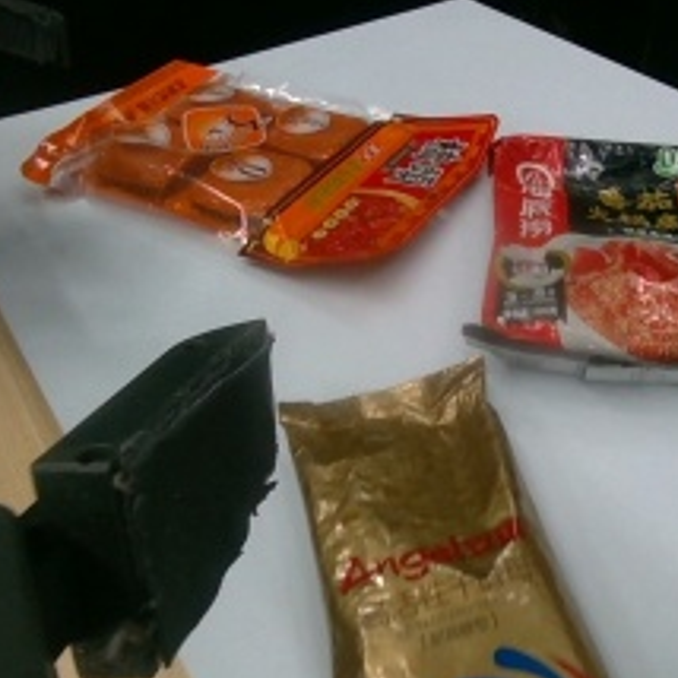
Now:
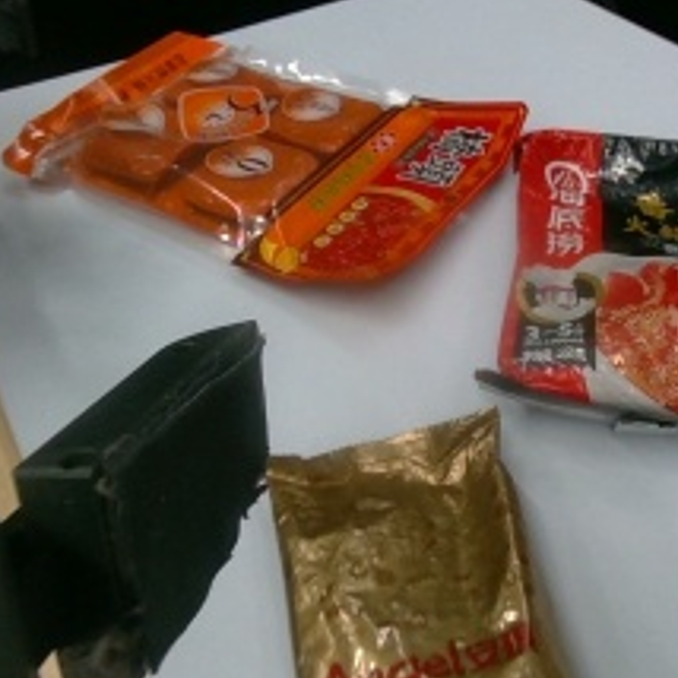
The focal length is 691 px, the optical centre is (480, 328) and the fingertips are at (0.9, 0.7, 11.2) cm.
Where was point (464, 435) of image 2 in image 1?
[454, 381]
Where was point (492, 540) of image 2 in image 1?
[483, 462]
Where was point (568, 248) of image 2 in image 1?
[539, 231]
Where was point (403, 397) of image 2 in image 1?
[399, 361]
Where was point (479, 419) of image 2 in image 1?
[467, 368]
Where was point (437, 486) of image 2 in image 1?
[433, 426]
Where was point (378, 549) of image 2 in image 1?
[385, 470]
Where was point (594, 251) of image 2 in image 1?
[561, 233]
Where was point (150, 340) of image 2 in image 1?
[169, 321]
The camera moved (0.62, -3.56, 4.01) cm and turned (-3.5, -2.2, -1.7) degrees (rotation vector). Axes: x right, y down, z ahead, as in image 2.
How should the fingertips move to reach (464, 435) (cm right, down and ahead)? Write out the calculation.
Same point in image 1: (454, 381)
Lens distortion: small
With the camera's turn undone = (454, 381) rotated by (3.5, 2.2, 1.7) degrees = (480, 338)
Parallax in y = 338 - 435 = -97 px
Pixels from centre = 338 - 328 = 10 px
Depth = (focal length * move down - pixels from centre * move ahead) / parallax = (691 * (-3.56) - 10 * 4.01) / (-97) = (-2459.96 - 40.1) / (-97) = -2500.06 / (-97) = 25.8 cm
Right of the camera = (x - centre x) * depth / focal length = (464 - 480) * 25.8 / 691 = -0.6 cm
Down from the camera = (y - centre y) * depth / focal length = (435 - 328) * 25.8 / 691 = 4.0 cm
From the fingertips = (right, down, depth) - fingertips = (-0.6, 4.0, 25.8) - (0.9, 0.7, 11.2) = (-1.5, 3.3, 14.6) cm
Between the fingers? no
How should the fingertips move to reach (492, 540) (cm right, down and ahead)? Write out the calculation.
Same point in image 1: (483, 462)
Lens distortion: small
With the camera's turn undone = (483, 462) rotated by (3.5, 2.2, 1.7) degrees = (506, 419)
Parallax in y = 419 - 540 = -121 px
Pixels from centre = 419 - 328 = 91 px
Depth = (focal length * move down - pixels from centre * move ahead) / parallax = (691 * (-3.56) - 91 * 4.01) / (-121) = (-2459.96 - 364.91) / (-121) = -2824.87 / (-121) = 23.3 cm
Right of the camera = (x - centre x) * depth / focal length = (492 - 480) * 23.3 / 691 = 0.4 cm
Down from the camera = (y - centre y) * depth / focal length = (540 - 328) * 23.3 / 691 = 7.1 cm
From the fingertips = (right, down, depth) - fingertips = (0.4, 7.1, 23.3) - (0.9, 0.7, 11.2) = (-0.5, 6.4, 12.1) cm
Between the fingers? no
